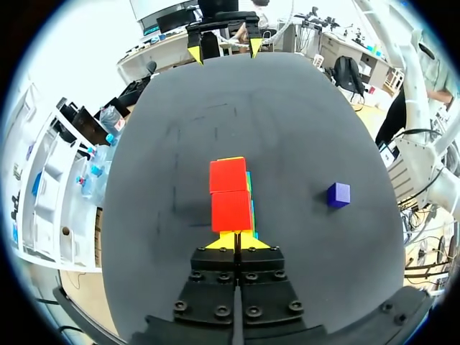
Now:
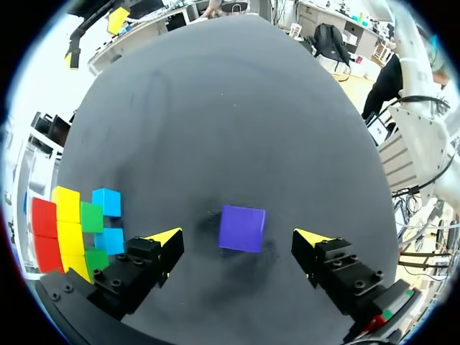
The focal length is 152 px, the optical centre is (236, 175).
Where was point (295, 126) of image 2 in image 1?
[348, 151]
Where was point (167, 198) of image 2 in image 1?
[293, 182]
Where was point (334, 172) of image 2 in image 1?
[366, 175]
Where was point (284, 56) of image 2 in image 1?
[335, 104]
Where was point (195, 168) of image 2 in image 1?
[307, 167]
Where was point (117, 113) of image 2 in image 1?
[219, 117]
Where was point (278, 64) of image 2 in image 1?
[333, 110]
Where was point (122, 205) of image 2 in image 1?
[251, 188]
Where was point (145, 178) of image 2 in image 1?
[273, 170]
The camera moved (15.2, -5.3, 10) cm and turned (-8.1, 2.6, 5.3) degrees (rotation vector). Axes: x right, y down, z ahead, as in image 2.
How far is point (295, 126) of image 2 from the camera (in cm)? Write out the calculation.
Same point in image 1: (348, 151)
Lens distortion: too large to triangulate
Estimated depth ≈ 15.2 cm
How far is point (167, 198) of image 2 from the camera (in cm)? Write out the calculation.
Same point in image 1: (293, 182)
Lens distortion: too large to triangulate
Estimated depth ≈ 14.2 cm
